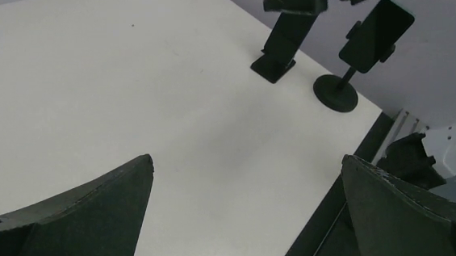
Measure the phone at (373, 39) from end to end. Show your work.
Physical span ~ 14.1 cm
Endpoints: (352, 66), (400, 7)
Span in the image = sqrt((400 - 352)**2 + (66 - 7)**2) = 76 px
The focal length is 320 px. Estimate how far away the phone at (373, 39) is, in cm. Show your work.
Depth = focal length * physical span / span in the image = 320 * 14.1 / 76 = 59.4 cm
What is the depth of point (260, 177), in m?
0.546
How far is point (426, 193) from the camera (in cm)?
9.7
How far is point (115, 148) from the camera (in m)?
0.494
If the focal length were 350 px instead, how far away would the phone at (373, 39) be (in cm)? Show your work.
Depth = focal length * physical span / span in the image = 350 * 14.1 / 76 = 64.9 cm
